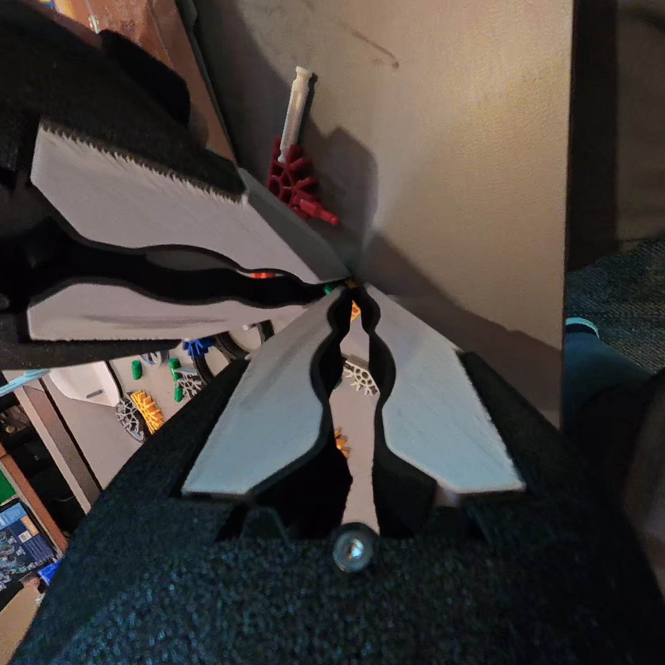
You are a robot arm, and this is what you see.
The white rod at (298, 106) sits 5.1 in from the camera.
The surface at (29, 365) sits 4.5 in from the camera.
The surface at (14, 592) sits 64.6 in from the camera.
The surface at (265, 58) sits 5.3 in from the camera.
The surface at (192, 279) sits 4.8 in from the camera.
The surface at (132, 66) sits 3.5 in from the camera.
